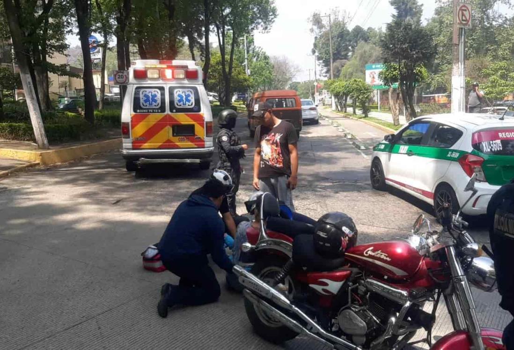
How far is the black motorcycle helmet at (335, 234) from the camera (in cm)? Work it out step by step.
Edge pixels: (335, 211), (335, 257)
Real size ≈ 31.7 cm
Size in the image = 257 − 211 = 46 px
Focal length ≈ 480 px
Depth = focal length × real size ÷ size in the image = 480 × 31.7 ÷ 46 = 330.8 cm
